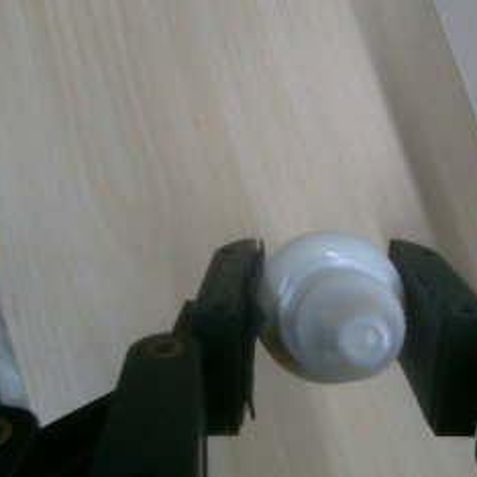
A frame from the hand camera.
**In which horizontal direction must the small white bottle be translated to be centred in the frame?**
Left

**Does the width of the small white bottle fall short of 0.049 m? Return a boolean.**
True

